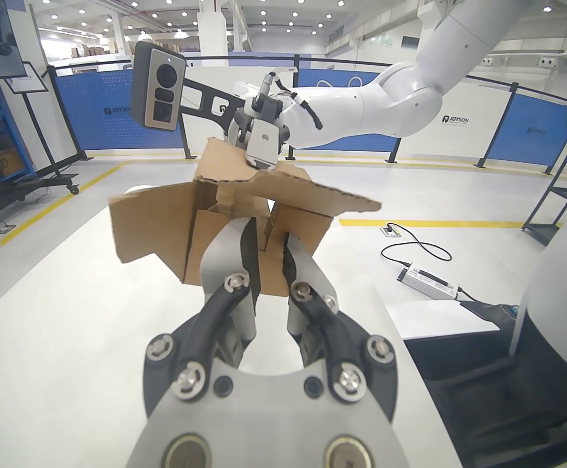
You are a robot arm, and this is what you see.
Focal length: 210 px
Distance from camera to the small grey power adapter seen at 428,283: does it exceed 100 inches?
No
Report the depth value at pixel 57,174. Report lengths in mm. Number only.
2305
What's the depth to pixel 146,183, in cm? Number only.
222.6
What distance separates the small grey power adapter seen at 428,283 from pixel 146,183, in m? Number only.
2.576
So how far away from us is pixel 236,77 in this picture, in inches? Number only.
93.1
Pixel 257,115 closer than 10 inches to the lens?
Yes
